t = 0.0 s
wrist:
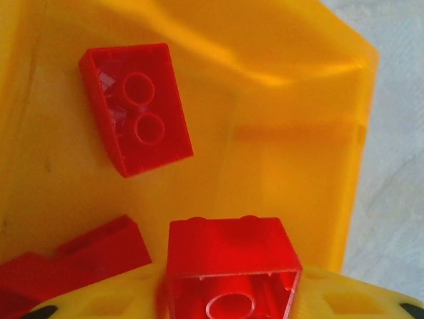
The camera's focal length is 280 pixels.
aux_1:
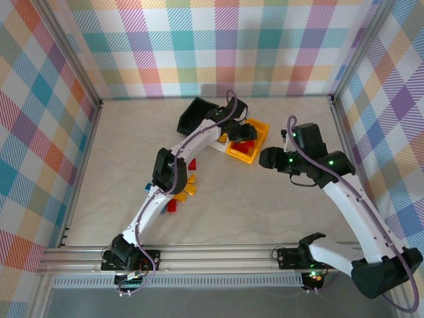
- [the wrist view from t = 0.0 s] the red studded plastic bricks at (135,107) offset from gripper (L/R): 1.4 inches left
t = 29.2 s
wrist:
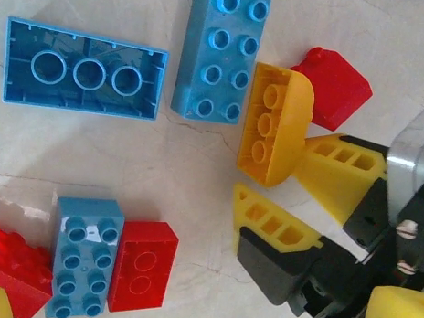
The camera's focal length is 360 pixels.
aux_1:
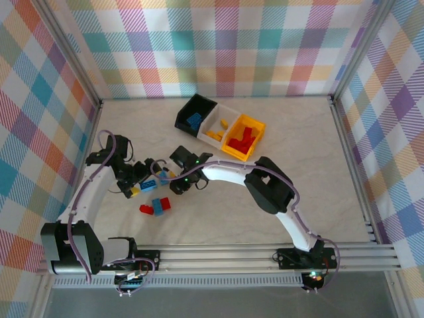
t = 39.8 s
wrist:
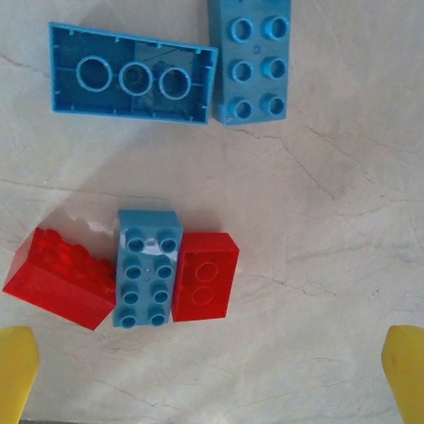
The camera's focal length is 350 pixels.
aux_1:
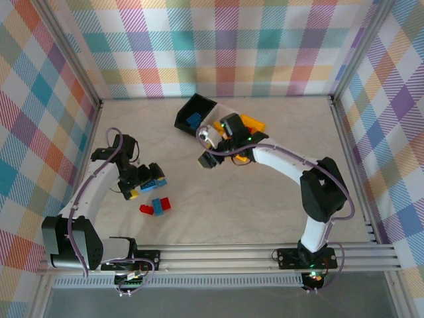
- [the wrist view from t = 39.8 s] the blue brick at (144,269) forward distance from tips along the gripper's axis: 3.2 inches
